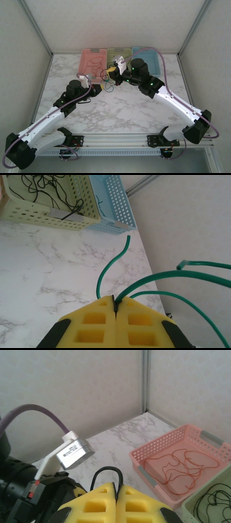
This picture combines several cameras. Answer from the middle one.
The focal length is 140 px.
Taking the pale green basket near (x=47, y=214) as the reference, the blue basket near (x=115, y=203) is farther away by 13in.
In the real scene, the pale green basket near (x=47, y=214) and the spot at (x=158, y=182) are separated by 27in, point to point.
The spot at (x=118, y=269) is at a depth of 20in.
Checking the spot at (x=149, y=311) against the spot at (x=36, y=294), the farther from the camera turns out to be the spot at (x=36, y=294).
